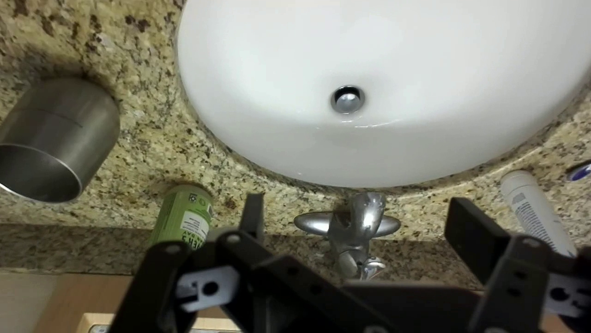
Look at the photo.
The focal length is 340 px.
1. Let me know the depth of the faucet located at <364, 217>. Answer in centimeters. Round it.
approx. 39 cm
2. Depth check: which is nearer the camera, the green soap bottle located at <189, 215> or the grey metal cup located at <60, 125>?
the grey metal cup
3. I want to know how far point <165, 22> is from the camera. Answer in centimeters. Round it.
approx. 30 cm
4. Give me the depth of the tall white tube located at <536, 213>. Answer in centimeters. Round it.
approx. 39 cm
5. Give the depth of point <112, 173> relative to the camera. Answer in centimeters. Round it.
approx. 46 cm
6. Please compare point <175, 147> and point <63, 116> and say which is nearer to the camera.
point <63, 116>
7. Tell me whether point <382, 120> is closer to the camera than point <24, 190>. True or false?
false
